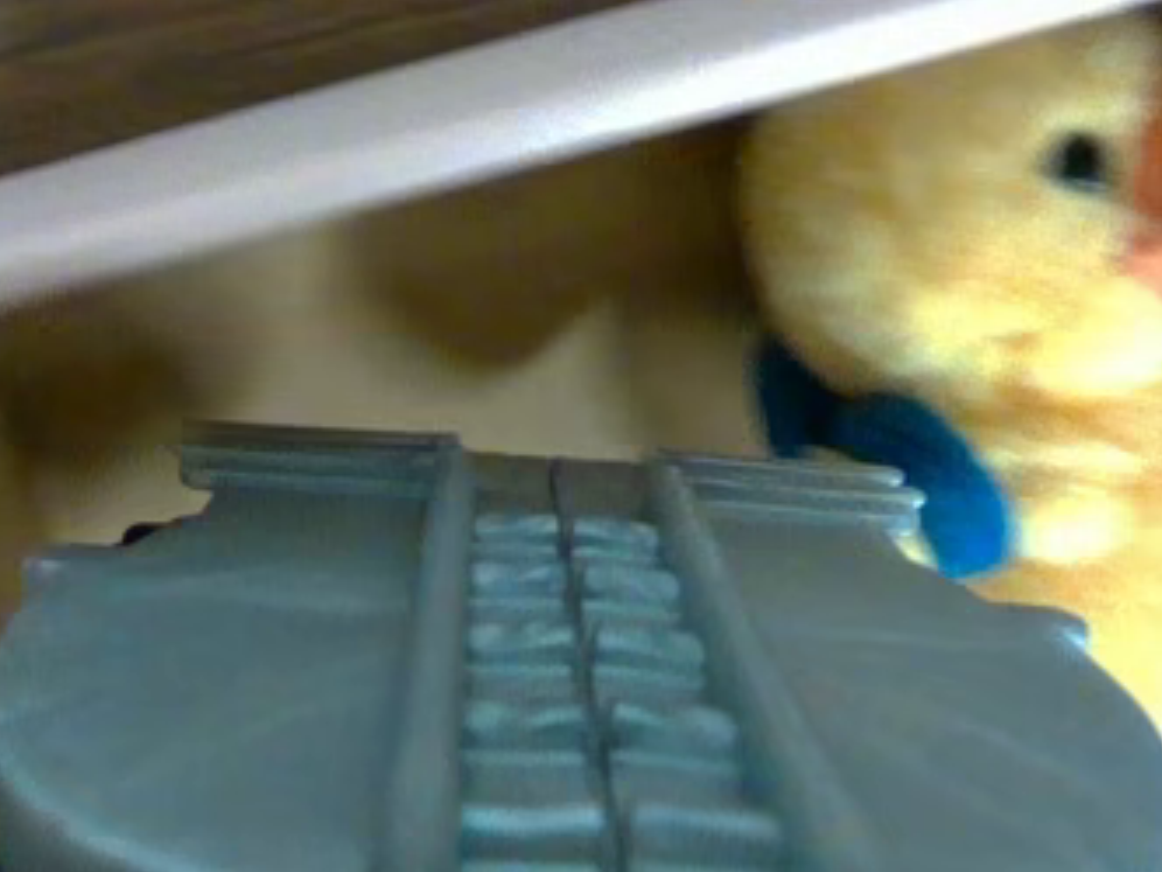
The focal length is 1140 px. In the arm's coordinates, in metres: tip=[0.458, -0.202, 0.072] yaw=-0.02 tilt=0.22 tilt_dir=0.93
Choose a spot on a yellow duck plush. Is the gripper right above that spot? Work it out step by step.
Yellow duck plush: at (1013, 204)
Spot straight below the gripper: (453, 505)
Offset right in the image ≈ 0.058 m
Offset up in the image ≈ 0.046 m
Image right, in the arm's axes = (cos(yaw), sin(yaw)) = (cos(-0.02), sin(-0.02)) = (1.000, -0.020)
Image up, in the arm's axes = (-sin(yaw), cos(yaw)) = (0.020, 1.000)
Move = offset right × image right + offset up × image up = 0.058 × (1.000, -0.020) + 0.046 × (0.020, 1.000) = (0.059, 0.045) m
Target = tip + move = (0.458, -0.202) + (0.059, 0.045) = (0.517, -0.157) m
Length of the move = √(0.059² + 0.045²) = 0.074 m
Lined up (within 0.02 m)? 0.074 ≥ 0.02, so no
